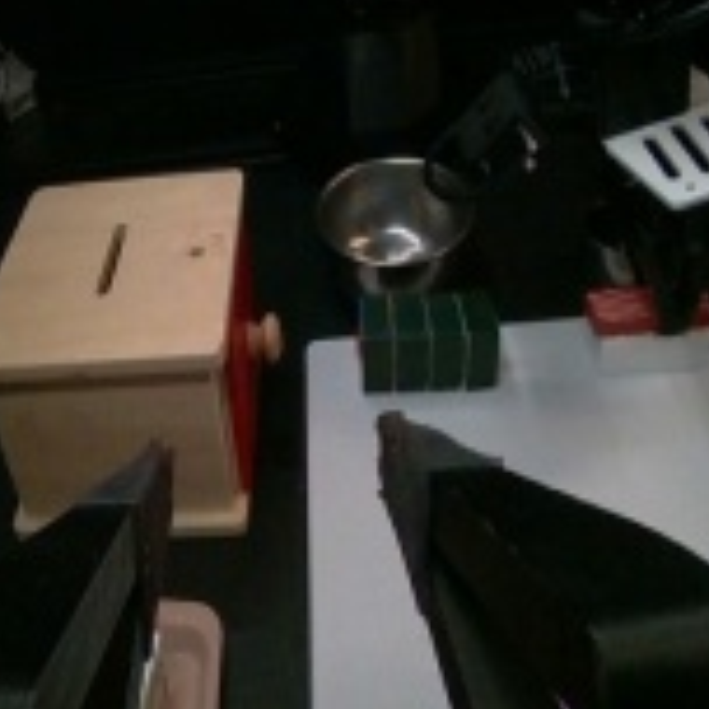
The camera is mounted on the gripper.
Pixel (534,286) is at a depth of 597 millimetres.
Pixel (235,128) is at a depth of 785 millimetres.
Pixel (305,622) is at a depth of 413 millimetres.
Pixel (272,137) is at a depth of 767 millimetres.
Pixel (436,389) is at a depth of 525 millimetres.
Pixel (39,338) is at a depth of 400 millimetres.
